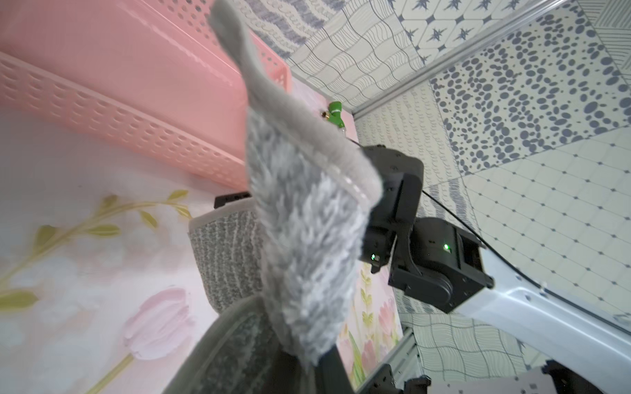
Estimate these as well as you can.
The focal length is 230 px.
Pixel [78, 331] is how far from the camera?

21.4 cm.

Could you estimate how far pixel [58, 174] is from the camera?

22.9 cm.

Nearer to camera: pixel [38, 283], or pixel [159, 273]?

Pixel [38, 283].

